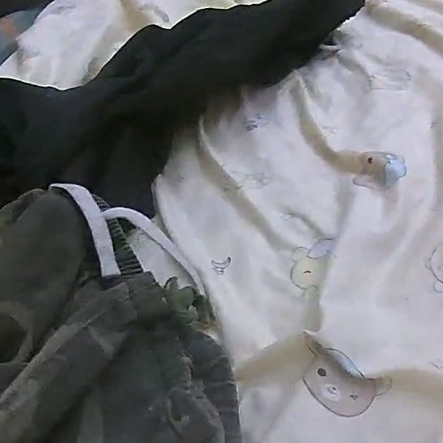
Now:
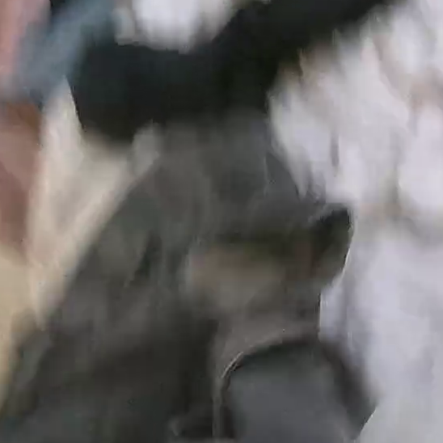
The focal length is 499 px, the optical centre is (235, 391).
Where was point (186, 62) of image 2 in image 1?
[61, 129]
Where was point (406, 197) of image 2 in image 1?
[330, 329]
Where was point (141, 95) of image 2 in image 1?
[5, 165]
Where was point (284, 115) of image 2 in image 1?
[173, 199]
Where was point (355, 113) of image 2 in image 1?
[264, 196]
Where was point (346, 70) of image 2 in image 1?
[257, 136]
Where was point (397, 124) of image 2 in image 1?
[321, 213]
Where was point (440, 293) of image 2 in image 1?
out of view
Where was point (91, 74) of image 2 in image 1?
out of view
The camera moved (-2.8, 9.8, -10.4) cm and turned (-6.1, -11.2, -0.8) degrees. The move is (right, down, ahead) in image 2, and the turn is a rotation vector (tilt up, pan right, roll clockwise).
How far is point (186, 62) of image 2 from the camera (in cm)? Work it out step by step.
Same point in image 1: (61, 129)
Lens distortion: too large to triangulate
Estimated depth ~ 49.4 cm
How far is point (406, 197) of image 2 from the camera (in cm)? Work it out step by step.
Same point in image 1: (330, 329)
Lens distortion: too large to triangulate
Estimated depth ~ 38.9 cm
